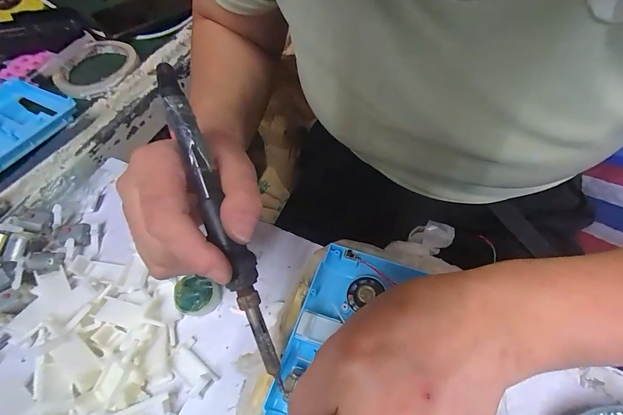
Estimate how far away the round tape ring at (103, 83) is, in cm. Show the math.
Edge pixels: (67, 96), (127, 43)
Real size ≈ 9.8 cm
Size in the image = √((127 - 67)² + (96 - 43)²) = 80 px
Focal length ≈ 320 px
Distance from the camera = focal length × real size / size in the image = 320 × 9.8 / 80 = 39.2 cm
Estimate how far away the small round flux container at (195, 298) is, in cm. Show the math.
Edge pixels: (173, 295), (222, 295)
Real size ≈ 4.0 cm
Size in the image = 222 - 173 = 49 px
Distance from the camera = focal length × real size / size in the image = 320 × 4.0 / 49 = 26.1 cm
